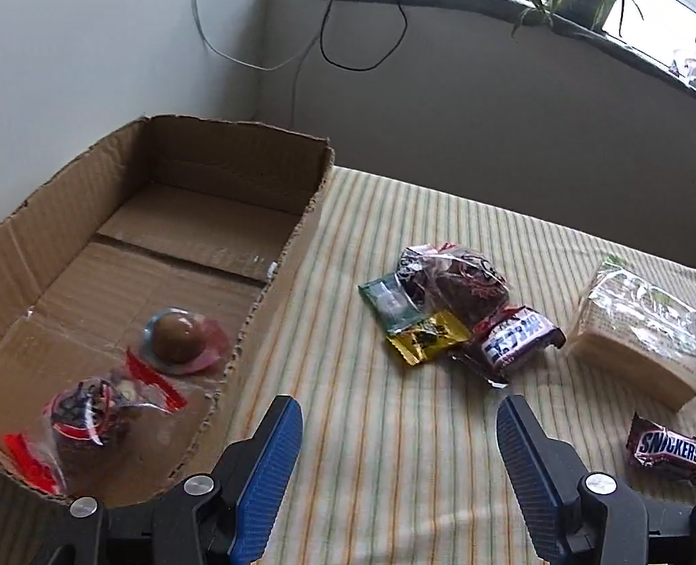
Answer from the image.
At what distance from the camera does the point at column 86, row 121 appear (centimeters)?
30.0 centimeters.
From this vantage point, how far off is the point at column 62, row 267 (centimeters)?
23.5 centimeters.
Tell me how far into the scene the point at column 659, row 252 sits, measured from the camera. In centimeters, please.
75.3 centimeters.
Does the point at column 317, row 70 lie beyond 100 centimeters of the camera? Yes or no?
No.
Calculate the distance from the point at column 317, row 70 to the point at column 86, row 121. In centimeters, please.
46.6 centimeters.
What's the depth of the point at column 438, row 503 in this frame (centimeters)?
17.0 centimeters.
